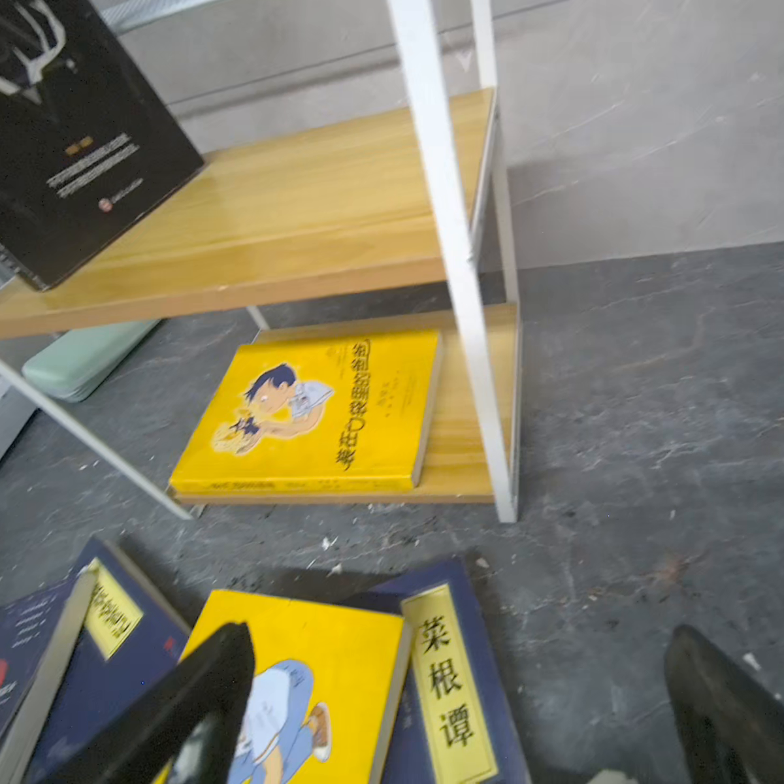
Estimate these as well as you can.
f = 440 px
In the camera image, which one lacks the other on its right side: the yellow book at pixel [317, 417] or the navy book at pixel [457, 741]?
A) the yellow book B) the navy book
Answer: B)
Which way do you tap the black book at pixel [12, 110], left or right in this view, to open the gap between it and the yellow book at pixel [317, 417]?
A) left B) right
Answer: A)
Is the black book at pixel [12, 110]'s center x pixel coordinate less than the navy book at pixel [457, 741]'s?
A) yes B) no
Answer: A)
Which has less clearance from the photo's top edge, the yellow book at pixel [317, 417] or the navy book at pixel [457, 741]?
A) the yellow book B) the navy book
Answer: A)
A graduated filter darkens the photo progressively toward its top edge. Which of the navy book at pixel [457, 741] or the yellow book at pixel [317, 417] gets darkened more?
A) the yellow book B) the navy book
Answer: A)
